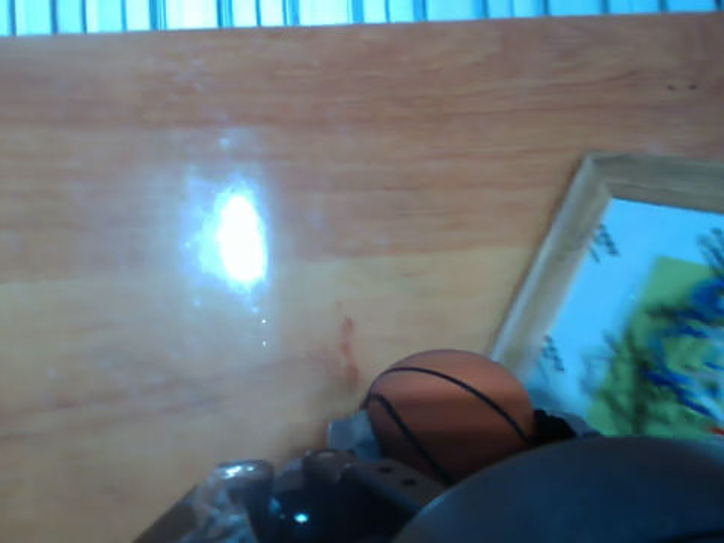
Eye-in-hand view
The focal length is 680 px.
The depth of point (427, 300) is 47.4 cm.
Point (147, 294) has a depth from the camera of 44.8 cm.
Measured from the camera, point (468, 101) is 48.5 cm away.
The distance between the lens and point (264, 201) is 46.2 cm.
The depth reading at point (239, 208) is 45.9 cm.
